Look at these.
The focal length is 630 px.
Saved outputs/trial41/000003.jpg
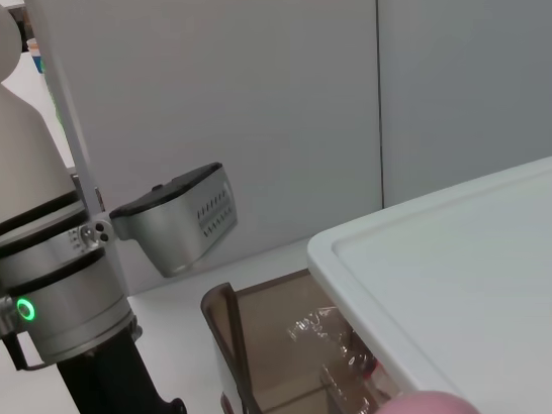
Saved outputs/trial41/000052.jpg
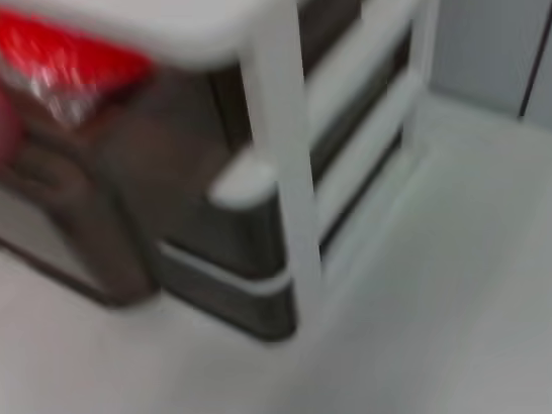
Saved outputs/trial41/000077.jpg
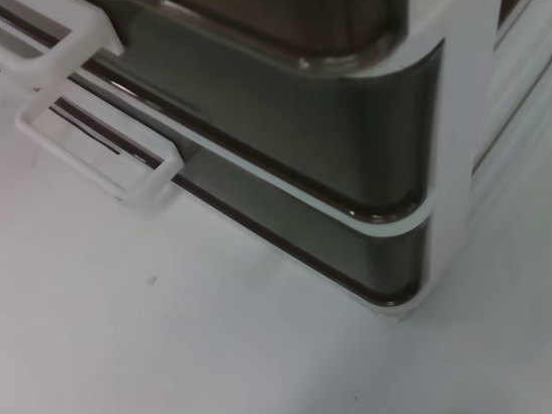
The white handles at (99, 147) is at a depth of 38 cm.
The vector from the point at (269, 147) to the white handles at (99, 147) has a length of 19 cm.
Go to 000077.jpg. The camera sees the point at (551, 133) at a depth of 34 cm.
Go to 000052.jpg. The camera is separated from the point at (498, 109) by 57 cm.
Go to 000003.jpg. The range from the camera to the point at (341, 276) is 33 cm.
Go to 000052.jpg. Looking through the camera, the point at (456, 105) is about 57 cm away.
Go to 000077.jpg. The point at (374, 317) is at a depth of 32 cm.
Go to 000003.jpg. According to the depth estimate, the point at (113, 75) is 61 cm from the camera.
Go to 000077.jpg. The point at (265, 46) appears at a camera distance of 15 cm.
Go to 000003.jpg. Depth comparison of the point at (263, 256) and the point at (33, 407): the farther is the point at (263, 256).
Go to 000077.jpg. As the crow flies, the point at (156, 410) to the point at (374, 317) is 12 cm.
